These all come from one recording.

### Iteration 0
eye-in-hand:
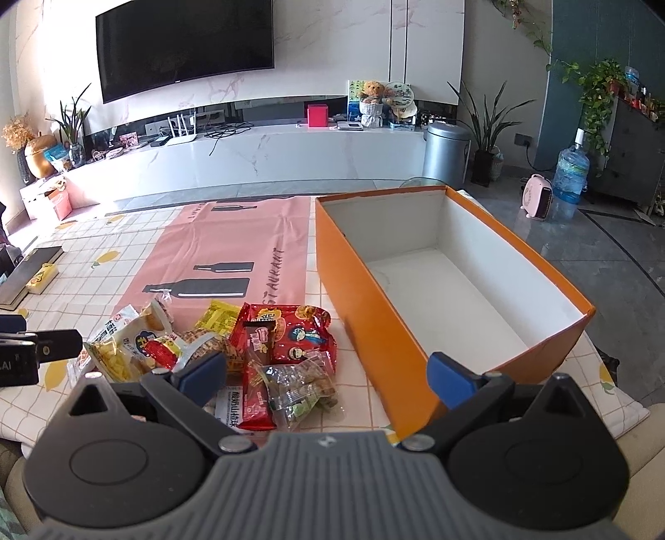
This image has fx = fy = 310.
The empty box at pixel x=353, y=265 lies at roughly 30.0 cm from the camera.
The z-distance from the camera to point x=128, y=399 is 7.1 cm.
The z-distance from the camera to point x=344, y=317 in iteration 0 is 36.5 cm.

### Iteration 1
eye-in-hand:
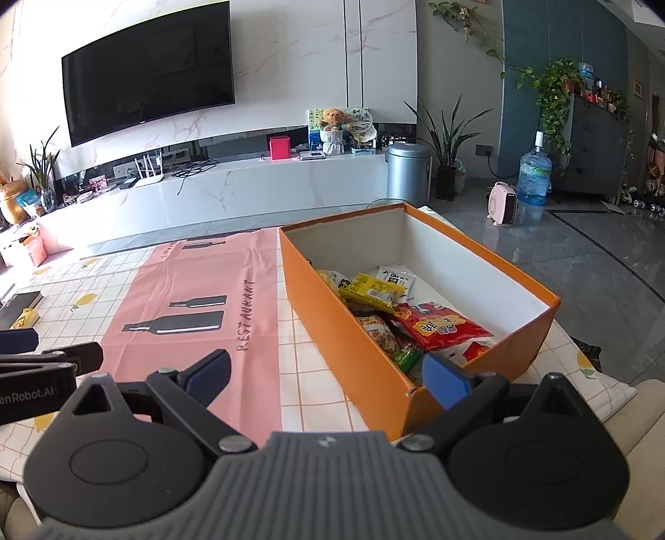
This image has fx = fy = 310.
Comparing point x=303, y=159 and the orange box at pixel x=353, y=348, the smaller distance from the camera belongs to the orange box at pixel x=353, y=348.
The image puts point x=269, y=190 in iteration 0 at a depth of 170.8 cm.
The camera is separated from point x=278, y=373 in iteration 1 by 35.3 cm.
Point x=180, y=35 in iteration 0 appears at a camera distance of 126.4 cm.
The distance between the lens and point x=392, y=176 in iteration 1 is 171.6 cm.
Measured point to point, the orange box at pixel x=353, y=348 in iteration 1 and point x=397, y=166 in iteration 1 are 159.2 cm apart.
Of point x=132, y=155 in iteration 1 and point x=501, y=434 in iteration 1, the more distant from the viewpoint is point x=132, y=155 in iteration 1.
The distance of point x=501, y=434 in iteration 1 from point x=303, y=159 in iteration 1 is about 186.9 cm.
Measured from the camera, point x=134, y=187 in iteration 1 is 158.8 cm away.
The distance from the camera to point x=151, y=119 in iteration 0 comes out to 168.4 cm.
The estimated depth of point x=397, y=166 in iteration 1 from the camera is 165.0 cm.
